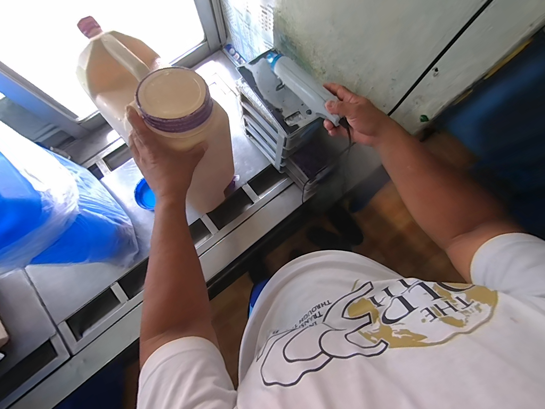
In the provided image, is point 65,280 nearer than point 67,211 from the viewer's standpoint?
No

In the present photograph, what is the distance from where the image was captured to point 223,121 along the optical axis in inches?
19.54

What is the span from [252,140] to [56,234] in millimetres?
605

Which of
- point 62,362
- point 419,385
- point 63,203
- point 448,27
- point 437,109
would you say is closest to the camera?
point 419,385

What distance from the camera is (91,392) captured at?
1024 mm

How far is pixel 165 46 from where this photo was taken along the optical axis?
89.1 centimetres

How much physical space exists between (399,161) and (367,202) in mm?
1027

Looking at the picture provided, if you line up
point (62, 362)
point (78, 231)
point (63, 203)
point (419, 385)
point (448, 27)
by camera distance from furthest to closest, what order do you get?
point (62, 362)
point (78, 231)
point (63, 203)
point (448, 27)
point (419, 385)

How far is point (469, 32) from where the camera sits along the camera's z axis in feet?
0.982

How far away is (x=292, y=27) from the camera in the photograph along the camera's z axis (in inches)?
21.51

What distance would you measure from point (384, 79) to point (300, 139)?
250 mm

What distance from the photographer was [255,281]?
1362 millimetres

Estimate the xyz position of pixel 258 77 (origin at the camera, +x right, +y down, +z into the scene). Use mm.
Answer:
(-38, -343, 626)

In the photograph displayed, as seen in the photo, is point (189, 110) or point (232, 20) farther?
point (232, 20)

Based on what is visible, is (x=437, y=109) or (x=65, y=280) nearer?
(x=437, y=109)

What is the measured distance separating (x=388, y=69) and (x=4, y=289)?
1.254 m

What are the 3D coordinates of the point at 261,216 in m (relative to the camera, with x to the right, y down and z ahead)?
(-0.048, 0.055, 1.046)

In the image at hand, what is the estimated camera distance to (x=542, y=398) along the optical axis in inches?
5.68

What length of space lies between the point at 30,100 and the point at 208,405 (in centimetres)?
95.7

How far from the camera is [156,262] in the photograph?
13.14 inches

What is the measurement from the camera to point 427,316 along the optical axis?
0.748ft

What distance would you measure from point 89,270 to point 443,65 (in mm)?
1077

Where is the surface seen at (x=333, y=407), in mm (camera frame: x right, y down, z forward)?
(45, 150, 172)
